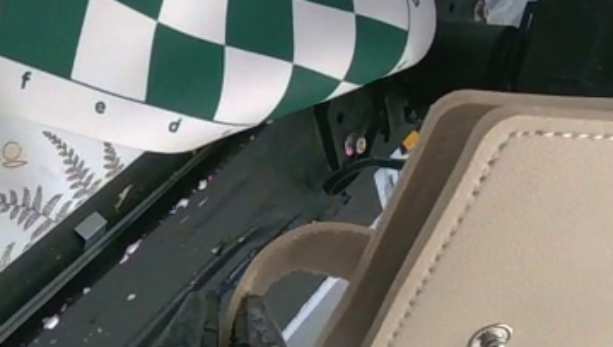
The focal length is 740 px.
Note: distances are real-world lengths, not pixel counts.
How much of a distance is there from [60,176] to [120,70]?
5.1cm

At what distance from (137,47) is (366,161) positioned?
0.600 ft

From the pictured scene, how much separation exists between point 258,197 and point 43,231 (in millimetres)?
134

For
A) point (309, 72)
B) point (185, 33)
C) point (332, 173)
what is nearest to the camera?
point (185, 33)

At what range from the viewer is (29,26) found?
26.8 centimetres

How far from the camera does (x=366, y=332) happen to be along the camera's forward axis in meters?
0.137

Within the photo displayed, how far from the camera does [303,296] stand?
44.0 centimetres

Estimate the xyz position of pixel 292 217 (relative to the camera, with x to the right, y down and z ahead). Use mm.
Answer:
(-9, 26, 419)

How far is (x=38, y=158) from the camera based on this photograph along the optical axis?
0.921ft

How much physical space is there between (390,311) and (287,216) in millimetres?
288

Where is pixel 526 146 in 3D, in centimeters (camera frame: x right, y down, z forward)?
(3.2, -0.4, 11.2)

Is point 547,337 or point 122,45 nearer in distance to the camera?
point 547,337

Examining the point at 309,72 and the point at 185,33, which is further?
the point at 309,72

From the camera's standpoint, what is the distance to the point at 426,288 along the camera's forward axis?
12.6cm

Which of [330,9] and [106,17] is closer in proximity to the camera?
[106,17]

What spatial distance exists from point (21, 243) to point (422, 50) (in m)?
0.248

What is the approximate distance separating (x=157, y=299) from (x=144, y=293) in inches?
0.40

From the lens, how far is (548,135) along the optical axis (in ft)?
0.366

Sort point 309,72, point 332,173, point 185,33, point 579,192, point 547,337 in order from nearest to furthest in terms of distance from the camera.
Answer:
point 579,192, point 547,337, point 185,33, point 309,72, point 332,173

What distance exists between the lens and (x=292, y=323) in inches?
17.20

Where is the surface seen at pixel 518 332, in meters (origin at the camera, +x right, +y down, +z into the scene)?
(0.040, 0.030, 0.143)

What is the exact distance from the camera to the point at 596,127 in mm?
114

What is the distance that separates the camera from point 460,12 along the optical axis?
0.524m
